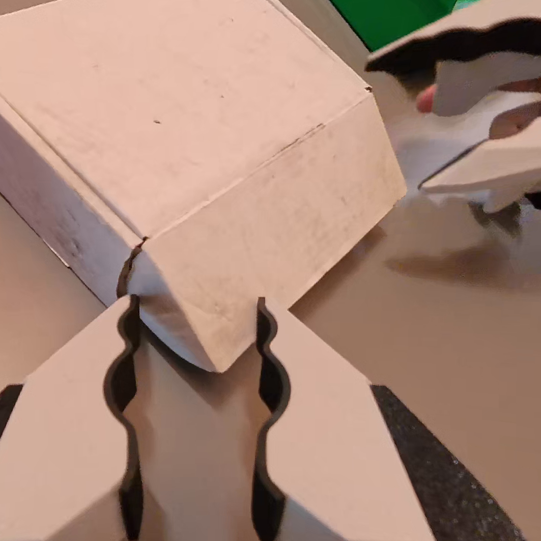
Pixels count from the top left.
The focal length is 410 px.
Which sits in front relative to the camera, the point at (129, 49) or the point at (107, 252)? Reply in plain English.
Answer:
Should be the point at (107, 252).
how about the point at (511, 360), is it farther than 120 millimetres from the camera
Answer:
Yes.
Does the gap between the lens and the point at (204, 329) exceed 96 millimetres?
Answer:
Yes.
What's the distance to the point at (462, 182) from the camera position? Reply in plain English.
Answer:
Close to 205 millimetres.
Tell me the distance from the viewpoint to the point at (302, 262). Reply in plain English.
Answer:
Close to 175 millimetres.
